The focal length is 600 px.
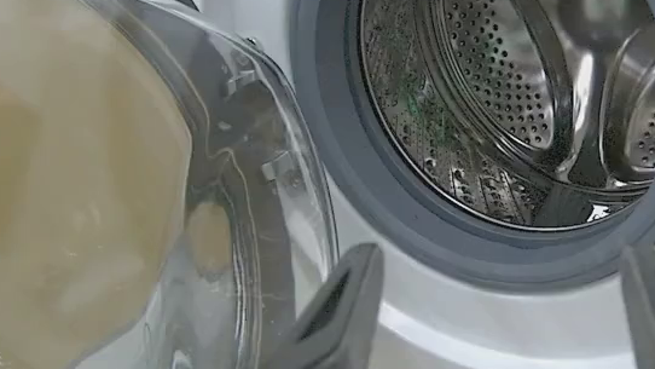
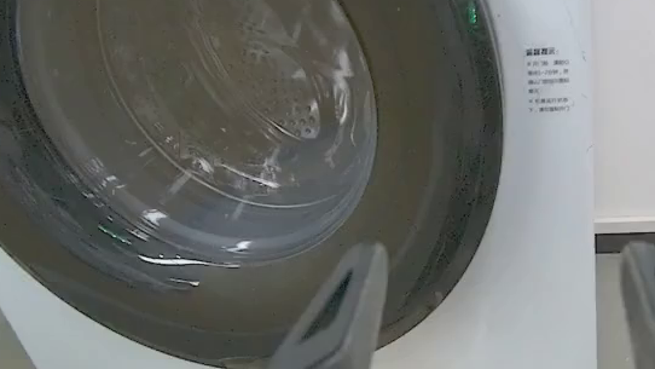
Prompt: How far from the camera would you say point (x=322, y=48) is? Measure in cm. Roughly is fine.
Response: 49

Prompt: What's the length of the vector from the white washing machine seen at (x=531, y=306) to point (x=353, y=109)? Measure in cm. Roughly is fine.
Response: 22

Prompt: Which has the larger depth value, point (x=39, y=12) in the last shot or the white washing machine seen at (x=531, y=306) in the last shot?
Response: point (x=39, y=12) in the last shot

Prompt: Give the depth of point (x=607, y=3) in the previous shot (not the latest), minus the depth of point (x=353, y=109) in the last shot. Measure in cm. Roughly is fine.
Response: 18

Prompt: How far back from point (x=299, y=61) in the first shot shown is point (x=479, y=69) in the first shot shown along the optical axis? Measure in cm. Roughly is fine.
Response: 32

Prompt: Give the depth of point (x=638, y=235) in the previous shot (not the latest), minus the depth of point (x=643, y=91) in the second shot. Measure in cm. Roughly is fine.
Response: -46

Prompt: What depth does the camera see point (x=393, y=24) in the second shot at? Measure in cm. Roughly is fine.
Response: 40

